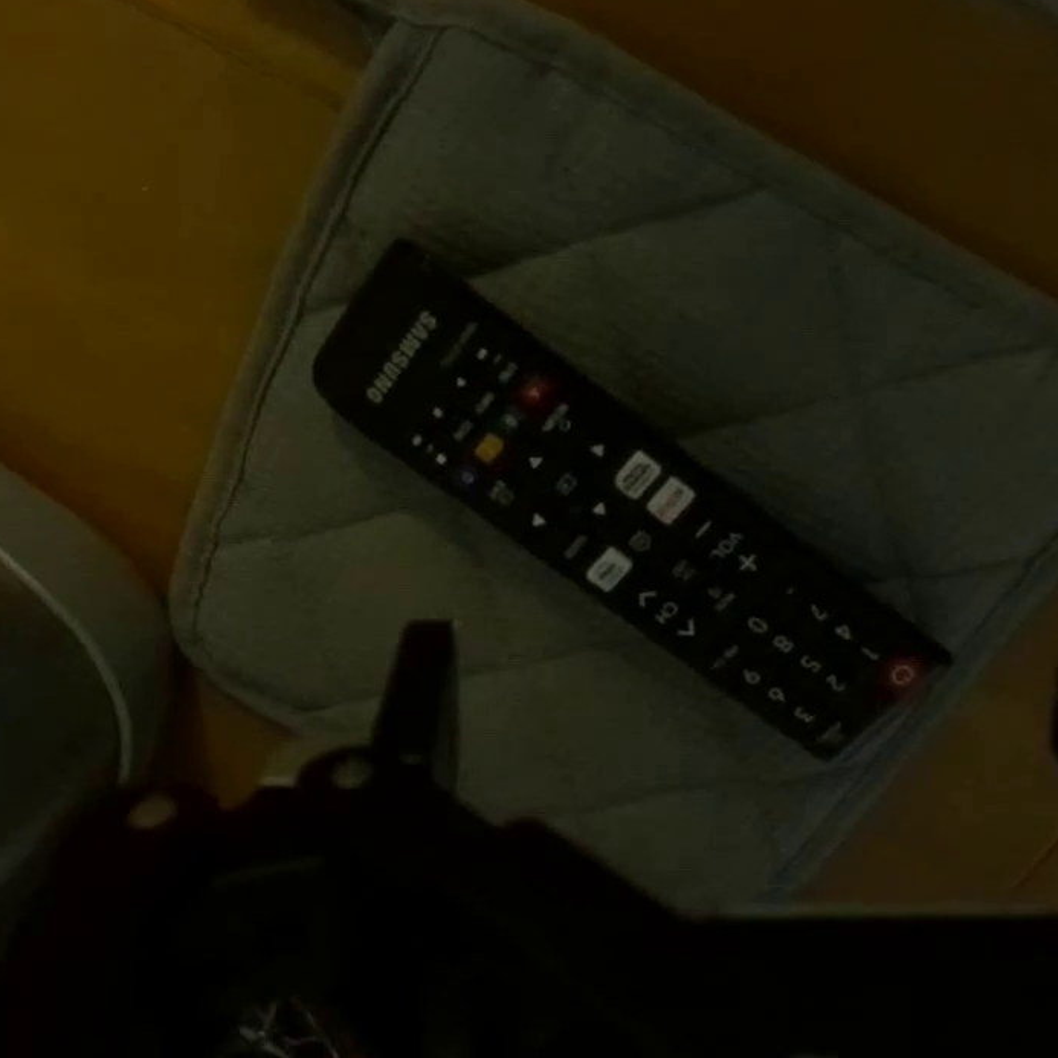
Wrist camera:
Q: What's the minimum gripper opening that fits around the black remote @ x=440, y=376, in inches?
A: 1.7 in
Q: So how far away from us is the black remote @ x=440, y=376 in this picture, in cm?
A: 26.0 cm
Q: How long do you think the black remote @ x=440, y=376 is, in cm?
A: 16.8 cm
